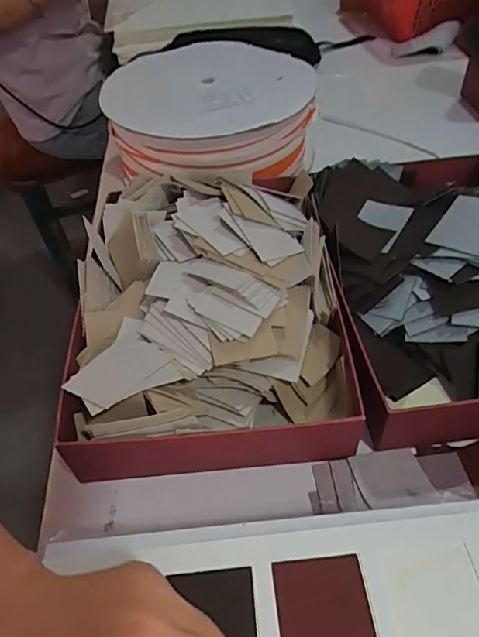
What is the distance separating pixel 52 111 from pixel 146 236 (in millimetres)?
826

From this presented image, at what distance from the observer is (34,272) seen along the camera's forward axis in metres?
1.718

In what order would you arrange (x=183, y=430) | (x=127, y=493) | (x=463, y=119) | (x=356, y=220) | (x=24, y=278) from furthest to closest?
1. (x=24, y=278)
2. (x=463, y=119)
3. (x=356, y=220)
4. (x=127, y=493)
5. (x=183, y=430)

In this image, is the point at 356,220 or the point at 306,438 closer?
the point at 306,438

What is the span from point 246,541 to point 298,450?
8.4cm

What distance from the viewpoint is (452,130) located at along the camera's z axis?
2.153ft

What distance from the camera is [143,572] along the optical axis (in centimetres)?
21.5

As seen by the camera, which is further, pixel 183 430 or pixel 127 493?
pixel 127 493

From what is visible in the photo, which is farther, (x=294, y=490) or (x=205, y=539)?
(x=294, y=490)

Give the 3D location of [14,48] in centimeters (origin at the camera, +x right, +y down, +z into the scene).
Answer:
(-44.3, -53.2, 92.8)

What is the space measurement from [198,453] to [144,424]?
0.146ft

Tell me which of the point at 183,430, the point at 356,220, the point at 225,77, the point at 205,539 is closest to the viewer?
the point at 205,539

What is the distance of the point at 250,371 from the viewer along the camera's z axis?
0.377 m

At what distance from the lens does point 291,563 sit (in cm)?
27.8

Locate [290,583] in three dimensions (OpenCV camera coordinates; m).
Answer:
(0.028, 0.145, 0.272)

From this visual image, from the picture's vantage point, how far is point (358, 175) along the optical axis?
49.9 centimetres

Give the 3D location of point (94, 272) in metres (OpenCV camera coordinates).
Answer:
(-0.125, -0.040, 0.416)

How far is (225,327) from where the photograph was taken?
0.365 meters

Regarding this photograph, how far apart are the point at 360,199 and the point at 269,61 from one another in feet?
0.809

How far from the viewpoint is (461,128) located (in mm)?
663

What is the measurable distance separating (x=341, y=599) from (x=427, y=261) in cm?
27.5

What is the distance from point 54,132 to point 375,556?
106.7 cm

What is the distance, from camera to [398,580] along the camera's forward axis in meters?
0.270
